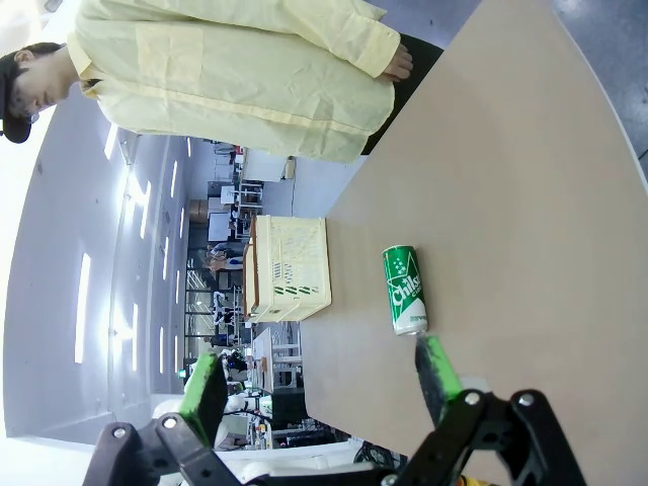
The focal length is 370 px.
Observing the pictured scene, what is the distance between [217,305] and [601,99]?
5269 mm

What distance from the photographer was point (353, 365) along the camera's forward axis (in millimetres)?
802

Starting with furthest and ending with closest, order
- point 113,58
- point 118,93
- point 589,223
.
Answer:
1. point 118,93
2. point 113,58
3. point 589,223

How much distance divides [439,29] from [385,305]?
1.561 meters

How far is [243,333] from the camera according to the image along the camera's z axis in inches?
205.41

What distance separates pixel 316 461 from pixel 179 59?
1928 mm

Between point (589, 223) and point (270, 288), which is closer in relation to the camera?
point (589, 223)

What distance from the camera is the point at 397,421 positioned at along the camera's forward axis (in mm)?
594

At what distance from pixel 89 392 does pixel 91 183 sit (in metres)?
2.094

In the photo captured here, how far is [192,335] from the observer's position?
4998mm

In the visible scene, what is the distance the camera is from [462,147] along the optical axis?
454mm

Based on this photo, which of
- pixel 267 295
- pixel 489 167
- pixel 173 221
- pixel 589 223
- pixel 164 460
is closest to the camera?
pixel 164 460

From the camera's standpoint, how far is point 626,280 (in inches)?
8.95

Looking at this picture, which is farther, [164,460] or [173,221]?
[173,221]

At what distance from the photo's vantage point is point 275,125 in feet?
2.193

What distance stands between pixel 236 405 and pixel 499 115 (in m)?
3.264

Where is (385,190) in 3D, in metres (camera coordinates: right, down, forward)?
(0.117, -0.111, 0.679)

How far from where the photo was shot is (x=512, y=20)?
0.332 meters

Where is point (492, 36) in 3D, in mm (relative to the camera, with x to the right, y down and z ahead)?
(215, -271, 372)

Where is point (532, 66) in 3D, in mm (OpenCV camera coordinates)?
(230, -202, 319)

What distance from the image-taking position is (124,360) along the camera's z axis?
160.24 inches

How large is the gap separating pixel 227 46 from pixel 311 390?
1028 millimetres

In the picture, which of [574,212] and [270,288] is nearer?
[574,212]
